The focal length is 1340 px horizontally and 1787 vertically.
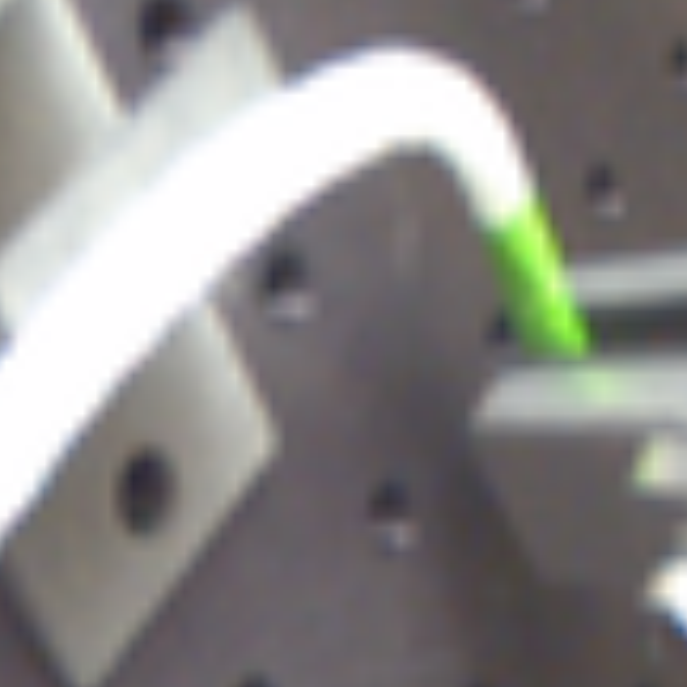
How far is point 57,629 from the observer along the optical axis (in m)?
0.121

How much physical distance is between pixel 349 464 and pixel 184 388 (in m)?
0.025

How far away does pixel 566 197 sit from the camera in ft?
0.571

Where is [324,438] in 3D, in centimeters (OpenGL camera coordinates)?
(-0.2, -0.8, -14.7)

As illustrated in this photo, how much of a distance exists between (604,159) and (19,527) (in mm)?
94

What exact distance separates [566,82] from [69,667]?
0.090m

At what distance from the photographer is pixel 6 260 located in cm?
9.2

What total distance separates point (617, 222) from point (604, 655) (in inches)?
1.75

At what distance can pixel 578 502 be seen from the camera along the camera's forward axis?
0.127 metres

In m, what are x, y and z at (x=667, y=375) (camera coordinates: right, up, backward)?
(0.029, -0.002, -0.117)

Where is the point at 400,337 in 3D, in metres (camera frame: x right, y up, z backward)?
(0.007, 0.001, -0.154)

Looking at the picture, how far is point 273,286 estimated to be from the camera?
0.149 m

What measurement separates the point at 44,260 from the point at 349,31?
0.064 meters

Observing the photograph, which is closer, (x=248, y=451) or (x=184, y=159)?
(x=184, y=159)

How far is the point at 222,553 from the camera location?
0.451ft

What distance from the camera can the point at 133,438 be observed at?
0.416 feet

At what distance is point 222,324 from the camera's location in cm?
13.8

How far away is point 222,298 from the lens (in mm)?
138
